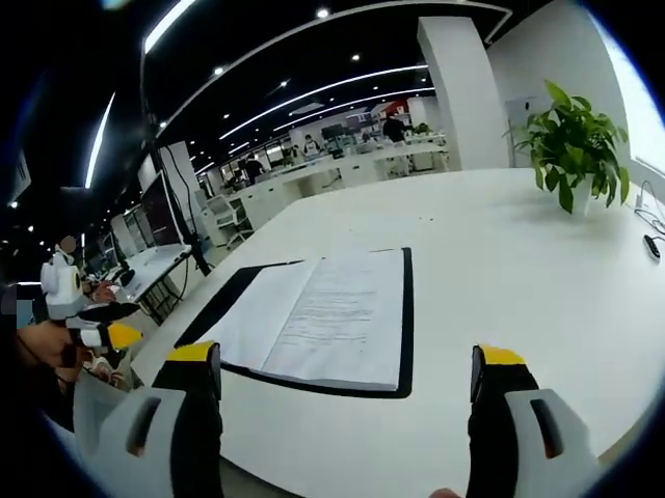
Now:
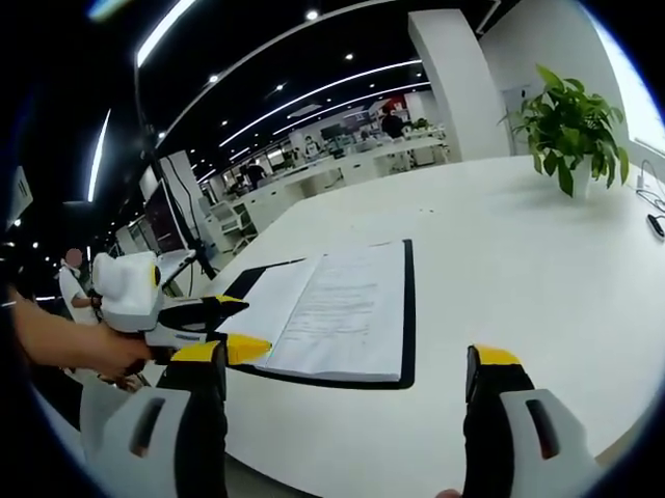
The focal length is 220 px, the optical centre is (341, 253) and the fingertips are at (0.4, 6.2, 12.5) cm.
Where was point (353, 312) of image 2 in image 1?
[351, 319]
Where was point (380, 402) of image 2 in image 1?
[378, 409]
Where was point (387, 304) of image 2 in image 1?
[385, 312]
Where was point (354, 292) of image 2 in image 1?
[353, 298]
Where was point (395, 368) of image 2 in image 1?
[392, 378]
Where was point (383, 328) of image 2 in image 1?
[381, 337]
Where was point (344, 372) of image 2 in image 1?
[341, 380]
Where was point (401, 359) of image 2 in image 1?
[399, 369]
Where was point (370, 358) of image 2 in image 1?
[367, 366]
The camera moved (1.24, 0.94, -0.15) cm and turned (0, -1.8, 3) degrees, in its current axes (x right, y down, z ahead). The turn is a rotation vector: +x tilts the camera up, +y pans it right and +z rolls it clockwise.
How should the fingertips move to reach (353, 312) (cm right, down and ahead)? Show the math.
In image 1: (351, 319)
Lens distortion: small
Without the rotation = (351, 319) rotated by (0, 1.8, -3) degrees = (361, 318)
Disparity in x = 361 − 353 = 8 px, too small to triangulate
Depth ≈ 31.2 cm
Right of the camera ≈ 1.8 cm
Down from the camera ≈ 8.6 cm
From the fingertips = (right, down, depth) − fingertips = (1.8, 8.6, 31.2) − (0.4, 6.2, 12.5) = (1.4, 2.4, 18.7) cm
Between the fingers? no
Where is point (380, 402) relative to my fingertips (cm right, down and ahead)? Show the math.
In image 1: (378, 409)
Lens distortion: too large to triangulate
Depth ≈ 19.0 cm
Right of the camera ≈ 4.2 cm
Down from the camera ≈ 15.6 cm
From the fingertips = (right, down, depth) − fingertips = (4.2, 15.6, 19.0) − (0.4, 6.2, 12.5) = (3.8, 9.4, 6.5) cm
Between the fingers? no
